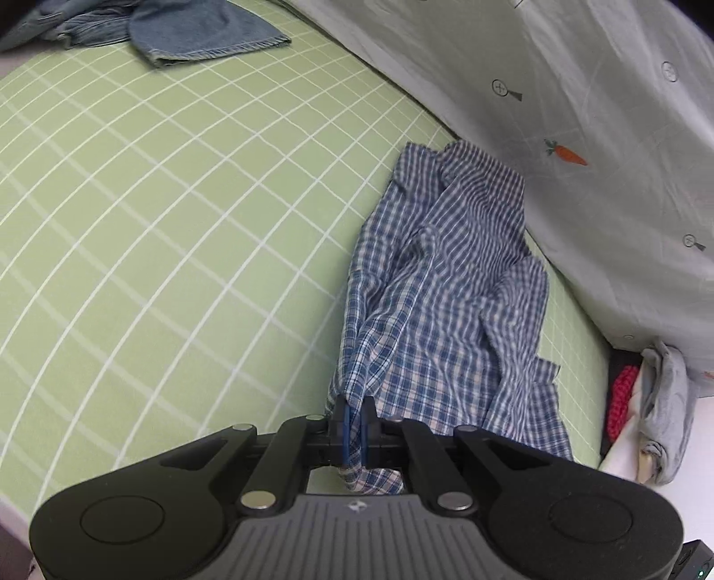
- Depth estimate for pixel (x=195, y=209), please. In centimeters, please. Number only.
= 22.6
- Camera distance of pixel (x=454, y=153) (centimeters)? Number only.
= 38.9
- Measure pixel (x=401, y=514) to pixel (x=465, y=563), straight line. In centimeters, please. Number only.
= 1.8
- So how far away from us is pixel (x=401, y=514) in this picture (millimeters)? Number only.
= 57
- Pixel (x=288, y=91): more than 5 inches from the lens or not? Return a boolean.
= True
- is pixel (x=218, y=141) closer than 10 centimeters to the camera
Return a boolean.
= False
